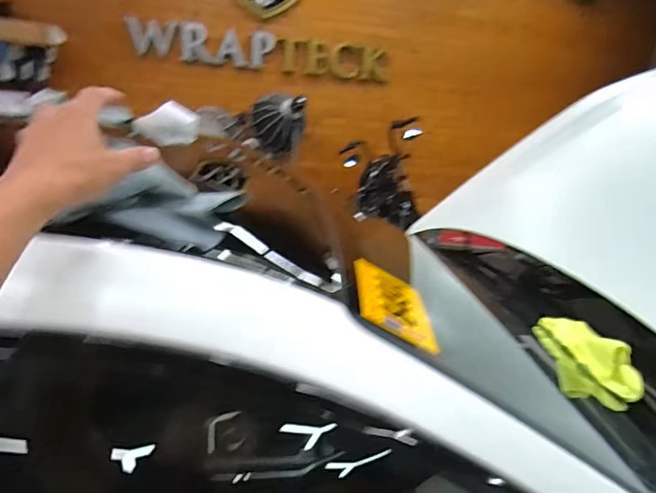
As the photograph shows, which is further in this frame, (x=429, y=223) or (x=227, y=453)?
(x=429, y=223)

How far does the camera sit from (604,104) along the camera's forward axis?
1746 mm

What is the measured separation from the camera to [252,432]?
44.88 inches

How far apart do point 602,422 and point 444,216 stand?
1.282 metres

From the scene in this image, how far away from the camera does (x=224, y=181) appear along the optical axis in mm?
1891

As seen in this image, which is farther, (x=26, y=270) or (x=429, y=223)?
(x=429, y=223)

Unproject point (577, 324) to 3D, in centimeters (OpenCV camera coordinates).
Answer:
(58.7, 18.3, 100.9)

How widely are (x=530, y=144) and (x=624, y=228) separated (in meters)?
0.511

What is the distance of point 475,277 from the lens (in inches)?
54.34

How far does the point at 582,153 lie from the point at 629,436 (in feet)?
4.430

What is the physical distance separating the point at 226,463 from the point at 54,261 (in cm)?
92.8

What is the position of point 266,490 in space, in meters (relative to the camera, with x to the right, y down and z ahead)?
(-0.137, 0.545, 0.956)

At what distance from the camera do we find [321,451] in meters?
1.072

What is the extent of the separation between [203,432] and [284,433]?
0.691 feet

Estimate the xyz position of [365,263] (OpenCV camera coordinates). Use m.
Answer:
(0.049, 0.023, 0.561)

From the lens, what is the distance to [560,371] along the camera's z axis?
0.893m

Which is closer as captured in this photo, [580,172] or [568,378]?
[568,378]

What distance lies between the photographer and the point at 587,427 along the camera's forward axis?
780 mm

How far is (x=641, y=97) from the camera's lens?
5.546ft

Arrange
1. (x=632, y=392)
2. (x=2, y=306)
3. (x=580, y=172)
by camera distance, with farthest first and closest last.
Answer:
(x=580, y=172), (x=632, y=392), (x=2, y=306)

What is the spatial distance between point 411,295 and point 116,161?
0.383 meters

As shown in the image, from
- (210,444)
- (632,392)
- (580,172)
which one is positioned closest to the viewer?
(632,392)

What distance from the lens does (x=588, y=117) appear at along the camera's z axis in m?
1.789
